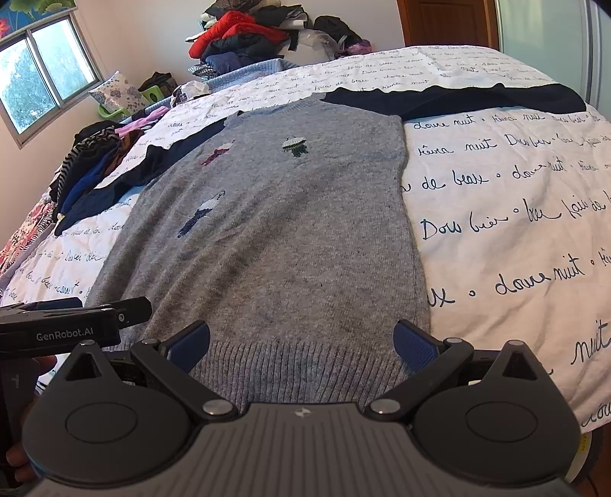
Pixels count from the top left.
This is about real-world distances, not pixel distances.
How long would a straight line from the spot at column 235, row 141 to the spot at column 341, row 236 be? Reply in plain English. Straight-line distance, the spot at column 235, row 141 to the spot at column 341, row 236: 32.0 centimetres.
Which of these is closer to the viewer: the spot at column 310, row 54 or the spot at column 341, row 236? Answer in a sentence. Looking at the spot at column 310, row 54 and the spot at column 341, row 236, what sits nearer the lens is the spot at column 341, row 236.
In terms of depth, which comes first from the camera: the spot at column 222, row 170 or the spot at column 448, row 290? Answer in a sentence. Between the spot at column 222, row 170 and the spot at column 448, row 290, the one more in the foreground is the spot at column 448, row 290.
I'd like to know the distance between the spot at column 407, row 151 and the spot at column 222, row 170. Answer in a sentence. The distance of the spot at column 407, row 151 from the spot at column 222, row 170 is about 26.1 centimetres.
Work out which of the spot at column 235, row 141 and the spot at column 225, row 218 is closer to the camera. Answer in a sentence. For the spot at column 235, row 141 versus the spot at column 225, row 218, closer to the camera is the spot at column 225, row 218.
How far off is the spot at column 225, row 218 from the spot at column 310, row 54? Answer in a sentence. The Euclidean distance from the spot at column 310, row 54 to the spot at column 225, row 218 measures 198.9 centimetres.
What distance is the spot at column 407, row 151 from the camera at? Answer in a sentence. Looking through the camera, the spot at column 407, row 151 is about 30.6 centimetres away.
